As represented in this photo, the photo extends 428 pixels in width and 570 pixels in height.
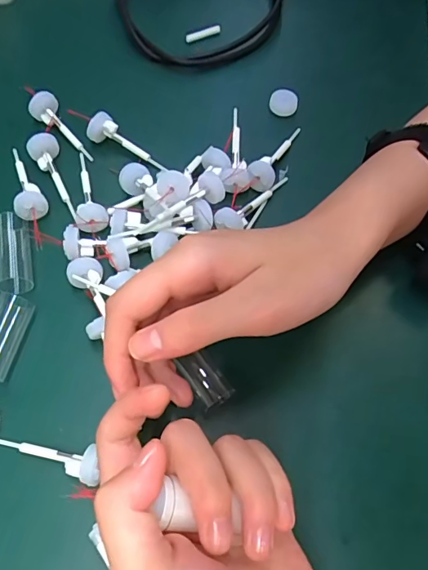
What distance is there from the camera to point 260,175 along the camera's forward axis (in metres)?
0.321

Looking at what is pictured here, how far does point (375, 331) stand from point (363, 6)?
1.052ft

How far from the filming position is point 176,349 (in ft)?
0.620

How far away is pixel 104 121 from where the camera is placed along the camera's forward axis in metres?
0.330

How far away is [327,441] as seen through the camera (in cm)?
26.1

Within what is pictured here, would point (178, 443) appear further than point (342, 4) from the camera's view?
No

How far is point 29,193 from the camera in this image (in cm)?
30.4

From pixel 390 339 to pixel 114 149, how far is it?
0.231m

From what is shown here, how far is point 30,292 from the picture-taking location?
0.941 ft

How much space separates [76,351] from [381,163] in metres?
0.208

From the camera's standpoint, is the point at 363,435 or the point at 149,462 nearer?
the point at 149,462

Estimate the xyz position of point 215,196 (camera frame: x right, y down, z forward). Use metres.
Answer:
(0.001, -0.057, 0.307)

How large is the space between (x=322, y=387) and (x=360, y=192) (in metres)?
0.115

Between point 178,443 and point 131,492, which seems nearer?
point 131,492

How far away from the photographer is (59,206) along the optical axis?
0.316 m

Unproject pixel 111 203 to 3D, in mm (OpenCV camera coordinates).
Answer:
(-70, -55, 320)

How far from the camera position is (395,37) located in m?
0.422

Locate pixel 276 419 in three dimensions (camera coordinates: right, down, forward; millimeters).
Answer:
(36, 79, 265)

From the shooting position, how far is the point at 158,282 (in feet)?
0.642

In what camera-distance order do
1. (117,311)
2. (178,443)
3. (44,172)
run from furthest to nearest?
(44,172) > (117,311) > (178,443)

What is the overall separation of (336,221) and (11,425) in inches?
8.09

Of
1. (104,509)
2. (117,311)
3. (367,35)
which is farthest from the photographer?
(367,35)

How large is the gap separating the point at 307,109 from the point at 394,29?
14.0 cm
